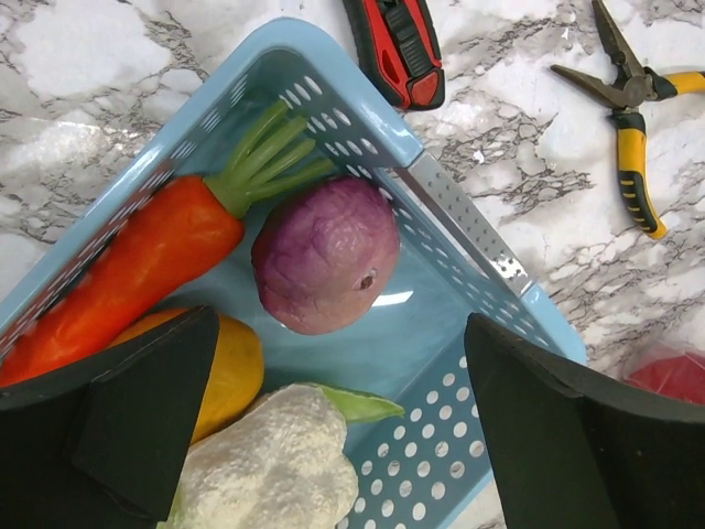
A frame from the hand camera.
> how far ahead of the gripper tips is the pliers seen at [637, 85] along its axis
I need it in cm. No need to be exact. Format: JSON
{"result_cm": 17}
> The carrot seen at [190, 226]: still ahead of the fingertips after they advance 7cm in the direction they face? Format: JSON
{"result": false}
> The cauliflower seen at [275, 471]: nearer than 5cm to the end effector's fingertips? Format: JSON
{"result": false}
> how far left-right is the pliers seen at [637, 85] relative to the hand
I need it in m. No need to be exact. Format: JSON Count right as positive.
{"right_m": 0.18}
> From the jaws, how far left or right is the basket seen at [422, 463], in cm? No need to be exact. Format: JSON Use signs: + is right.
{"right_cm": 4}
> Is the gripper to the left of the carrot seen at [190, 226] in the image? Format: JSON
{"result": false}
